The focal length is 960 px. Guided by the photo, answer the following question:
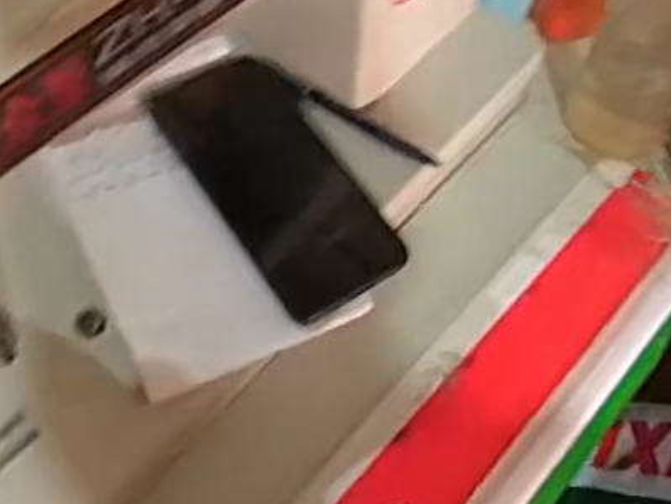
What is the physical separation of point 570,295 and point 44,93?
1.138 feet

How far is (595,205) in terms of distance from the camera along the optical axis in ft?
2.012

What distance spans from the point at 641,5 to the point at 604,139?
0.121 metres

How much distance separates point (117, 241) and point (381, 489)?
0.192 meters

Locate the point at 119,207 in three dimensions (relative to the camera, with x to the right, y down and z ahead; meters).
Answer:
(-0.121, -0.026, 0.524)

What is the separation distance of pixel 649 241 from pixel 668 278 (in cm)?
2.4

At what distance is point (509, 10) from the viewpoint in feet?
2.113

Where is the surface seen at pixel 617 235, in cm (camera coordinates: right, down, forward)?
(16.8, -1.2, 59.5)

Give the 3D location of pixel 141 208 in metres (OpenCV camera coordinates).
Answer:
(-0.109, -0.025, 0.525)

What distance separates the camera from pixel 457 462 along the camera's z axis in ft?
1.742

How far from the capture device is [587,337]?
560 millimetres

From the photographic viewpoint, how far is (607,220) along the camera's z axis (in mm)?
606

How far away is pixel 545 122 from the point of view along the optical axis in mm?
644

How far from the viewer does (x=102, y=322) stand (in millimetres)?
500

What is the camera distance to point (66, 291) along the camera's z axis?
506 mm

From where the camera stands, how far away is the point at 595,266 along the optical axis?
0.581m

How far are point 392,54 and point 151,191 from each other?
6.64 inches
